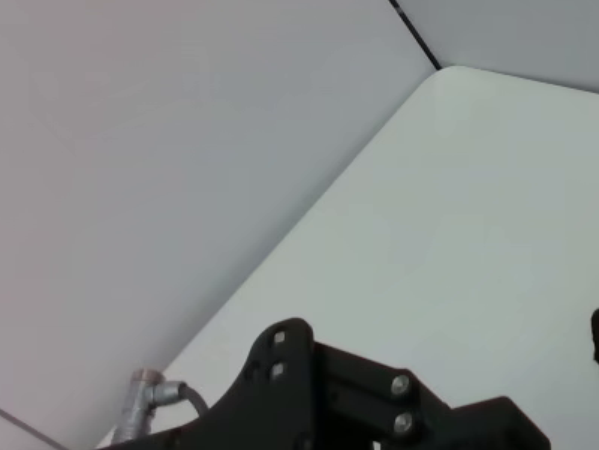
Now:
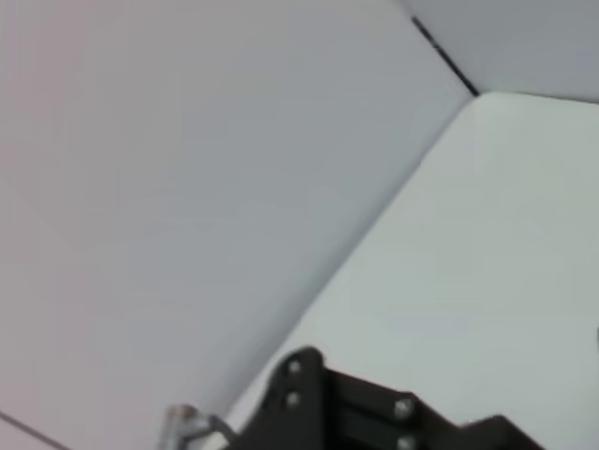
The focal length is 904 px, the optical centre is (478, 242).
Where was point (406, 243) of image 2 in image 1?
[361, 214]
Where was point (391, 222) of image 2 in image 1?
[346, 192]
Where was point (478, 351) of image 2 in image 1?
[433, 329]
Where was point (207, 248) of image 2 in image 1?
[152, 205]
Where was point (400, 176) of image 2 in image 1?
[356, 144]
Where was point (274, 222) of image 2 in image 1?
[224, 183]
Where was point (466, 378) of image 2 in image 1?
[419, 356]
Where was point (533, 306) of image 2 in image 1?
[492, 287]
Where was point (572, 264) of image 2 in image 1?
[534, 247]
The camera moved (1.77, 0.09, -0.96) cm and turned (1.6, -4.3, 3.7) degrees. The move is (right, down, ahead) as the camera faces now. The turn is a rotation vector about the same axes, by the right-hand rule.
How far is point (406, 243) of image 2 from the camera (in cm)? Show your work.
Match in image 1: (361, 214)
Lens distortion: small
With the camera's turn undone = (361, 214) rotated by (-1.6, 4.3, -3.7) degrees = (429, 245)
Shift in x = 429 - 406 = 23 px
Pixels from centre = 429 - 478 = -49 px
Depth = (focal length · move right - pixels from centre · move ahead) / shift = (904 · 1.77 - (-49) · (-0.96)) / 23 = (1600.08 - 47.04) / 23 = 1553.04 / 23 = 67.5 cm
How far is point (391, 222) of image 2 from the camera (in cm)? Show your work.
Match in image 1: (346, 192)
Lens distortion: small
With the camera's turn undone = (346, 192) rotated by (-1.6, 4.3, -3.7) degrees = (413, 224)
Shift in x = 413 - 391 = 22 px
Pixels from centre = 413 - 478 = -65 px
Depth = (focal length · move right - pixels from centre · move ahead) / shift = (904 · 1.77 - (-65) · (-0.96)) / 22 = (1600.08 - 62.4) / 22 = 1537.68 / 22 = 69.9 cm
